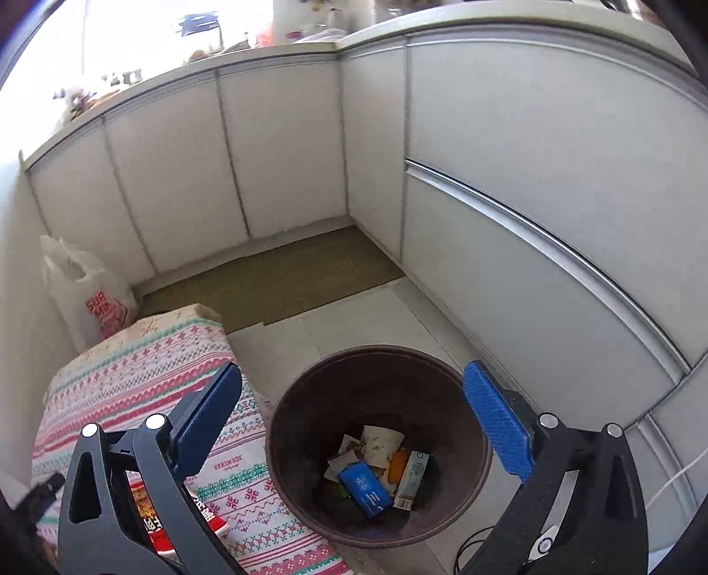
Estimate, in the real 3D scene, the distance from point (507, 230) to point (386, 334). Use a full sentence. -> The 3D distance between point (507, 230) and point (386, 334) comes to 16.9 inches.
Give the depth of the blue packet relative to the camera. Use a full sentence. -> The distance between the lens and the blue packet is 15.5 inches.
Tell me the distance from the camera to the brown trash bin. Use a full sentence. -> The depth of the brown trash bin is 11.8 inches.
